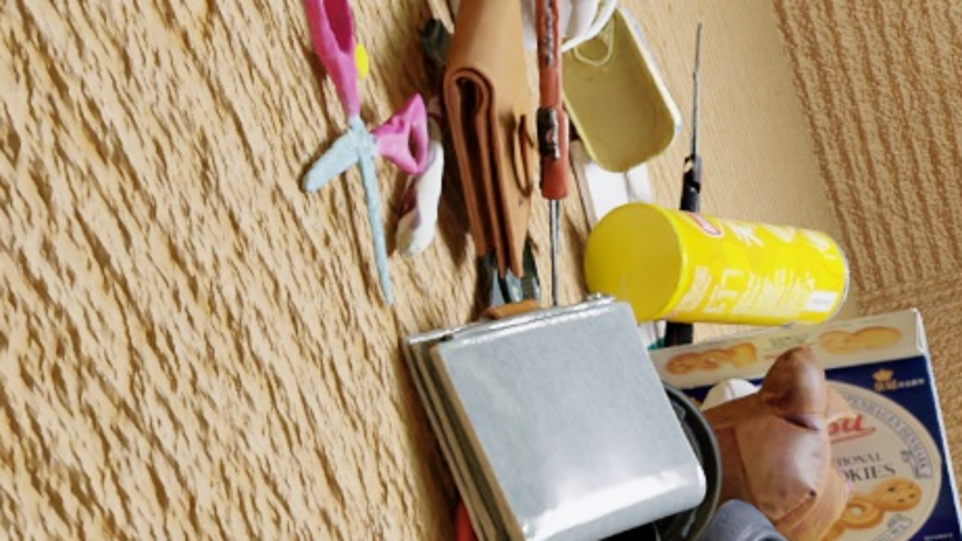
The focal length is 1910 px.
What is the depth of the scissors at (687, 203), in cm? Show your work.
Opposite edges: (697, 28), (679, 344)
Physical span across the view ≈ 21.5 cm
Span in pixels = sqrt((697 - 679)^2 + (344 - 28)^2) = 317 px
Distance = focal length * physical span / span in pixels = 1910 * 21.5 / 317 = 129.5 cm
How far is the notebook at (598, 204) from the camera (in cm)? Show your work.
Opposite edges: (635, 166), (649, 345)
Physical span across the view ≈ 12.0 cm
Span in pixels = sqrt((649 - 635)^2 + (345 - 166)^2) = 180 px
Distance = focal length * physical span / span in pixels = 1910 * 12.0 / 180 = 127.3 cm
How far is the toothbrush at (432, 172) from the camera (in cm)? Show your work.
Opposite edges: (441, 19), (415, 256)
Physical span across the view ≈ 10.3 cm
Span in pixels = sqrt((441 - 415)^2 + (256 - 19)^2) = 238 px
Distance = focal length * physical span / span in pixels = 1910 * 10.3 / 238 = 82.7 cm
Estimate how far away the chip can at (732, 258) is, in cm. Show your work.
Opposite edges: (584, 251), (847, 292)
Physical span across the view ≈ 16.7 cm
Span in pixels = sqrt((847 - 584)^2 + (292 - 251)^2) = 266 px
Distance = focal length * physical span / span in pixels = 1910 * 16.7 / 266 = 119.9 cm
